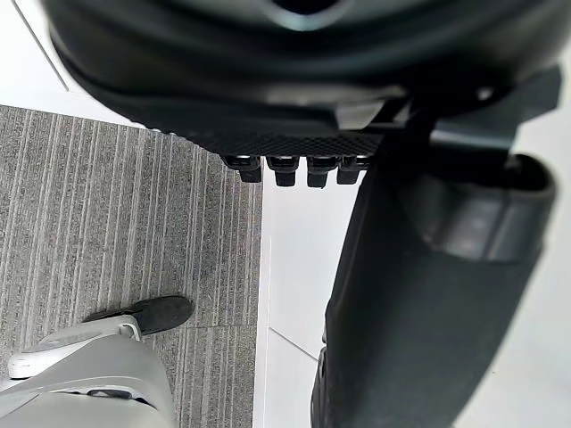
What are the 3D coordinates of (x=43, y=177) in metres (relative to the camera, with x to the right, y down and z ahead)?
(-0.511, -0.096, 0.532)

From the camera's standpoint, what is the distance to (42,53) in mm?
391

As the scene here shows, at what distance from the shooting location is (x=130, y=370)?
21.2 cm

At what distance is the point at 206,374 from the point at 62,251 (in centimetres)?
39.5

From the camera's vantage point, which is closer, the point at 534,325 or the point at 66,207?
the point at 534,325

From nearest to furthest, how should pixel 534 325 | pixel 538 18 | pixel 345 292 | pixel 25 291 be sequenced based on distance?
pixel 538 18
pixel 345 292
pixel 534 325
pixel 25 291

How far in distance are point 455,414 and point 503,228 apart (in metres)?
0.048

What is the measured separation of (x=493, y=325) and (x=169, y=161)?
2.246ft

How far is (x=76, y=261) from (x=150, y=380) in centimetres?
46.5

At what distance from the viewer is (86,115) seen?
56.1cm

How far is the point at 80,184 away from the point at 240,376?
0.551 m

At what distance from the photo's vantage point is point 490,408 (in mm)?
147

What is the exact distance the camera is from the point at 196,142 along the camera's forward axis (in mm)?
73

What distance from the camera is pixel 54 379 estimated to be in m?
0.186

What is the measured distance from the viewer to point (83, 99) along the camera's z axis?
0.506m

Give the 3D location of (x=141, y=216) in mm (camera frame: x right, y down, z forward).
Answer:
(-345, -22, 589)

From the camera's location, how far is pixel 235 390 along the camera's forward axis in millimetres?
629

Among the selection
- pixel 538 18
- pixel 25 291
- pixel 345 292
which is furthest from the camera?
pixel 25 291

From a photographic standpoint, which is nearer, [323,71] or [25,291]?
[323,71]

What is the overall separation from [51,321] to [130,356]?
1.444 feet

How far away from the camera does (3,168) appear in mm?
507

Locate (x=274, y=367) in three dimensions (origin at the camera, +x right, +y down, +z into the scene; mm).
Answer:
(-46, 272, 514)

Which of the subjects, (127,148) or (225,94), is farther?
(127,148)
